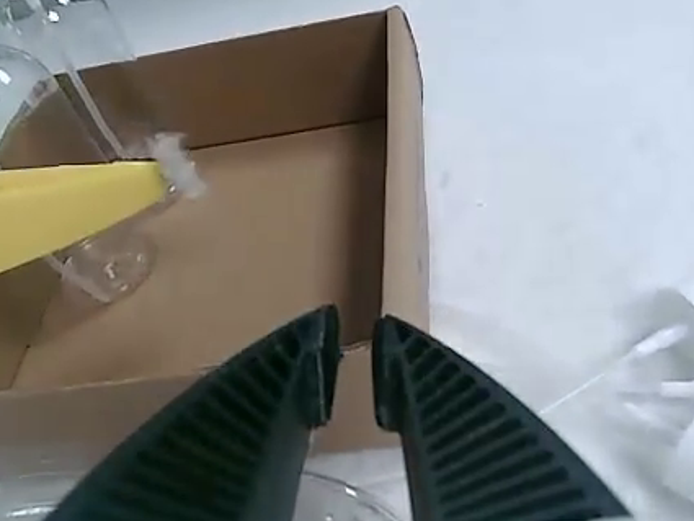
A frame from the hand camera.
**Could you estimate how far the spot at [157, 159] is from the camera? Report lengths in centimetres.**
31.0 cm.

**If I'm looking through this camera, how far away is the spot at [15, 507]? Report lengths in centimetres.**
24.2 cm.

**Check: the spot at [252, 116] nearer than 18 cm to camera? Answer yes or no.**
No.

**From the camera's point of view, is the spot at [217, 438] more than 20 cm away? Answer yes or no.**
No.

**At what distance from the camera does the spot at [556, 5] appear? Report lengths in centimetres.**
35.0 cm.

